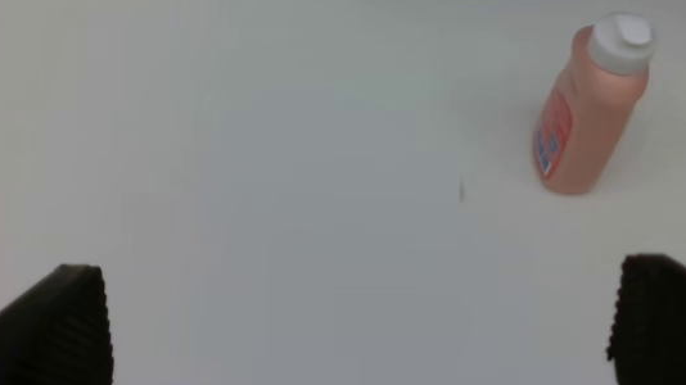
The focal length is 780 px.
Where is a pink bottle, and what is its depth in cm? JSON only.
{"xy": [598, 90], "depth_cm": 34.2}
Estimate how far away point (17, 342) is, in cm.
9.2
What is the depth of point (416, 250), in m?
0.391
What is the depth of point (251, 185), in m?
0.413
